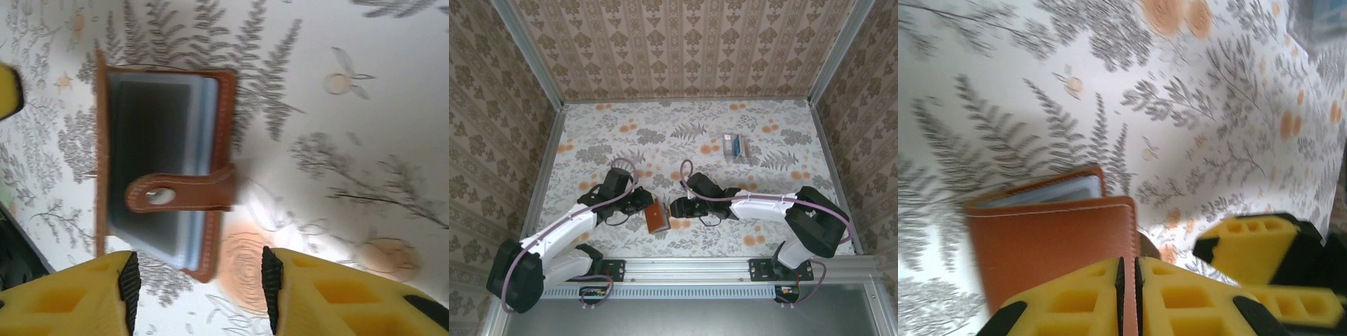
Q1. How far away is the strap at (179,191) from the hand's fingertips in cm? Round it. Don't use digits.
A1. Three centimetres

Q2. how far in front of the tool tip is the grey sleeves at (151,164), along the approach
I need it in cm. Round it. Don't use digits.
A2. Seven centimetres

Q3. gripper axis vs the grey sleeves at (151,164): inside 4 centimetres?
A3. Yes

